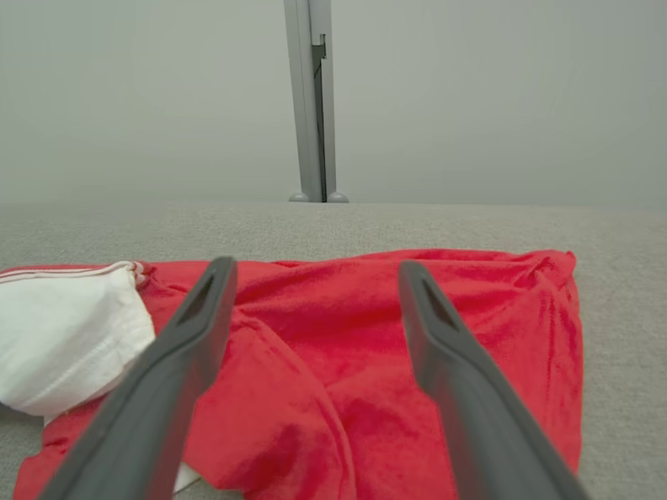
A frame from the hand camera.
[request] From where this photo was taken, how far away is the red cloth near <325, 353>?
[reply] Approximately 229mm
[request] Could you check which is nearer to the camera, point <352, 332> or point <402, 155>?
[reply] Point <352, 332>
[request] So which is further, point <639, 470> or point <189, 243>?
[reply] Point <189, 243>
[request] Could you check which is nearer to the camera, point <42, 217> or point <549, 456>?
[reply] Point <549, 456>
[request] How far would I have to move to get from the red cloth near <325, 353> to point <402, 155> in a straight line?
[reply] Approximately 514mm
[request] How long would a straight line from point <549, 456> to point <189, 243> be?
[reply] Approximately 338mm
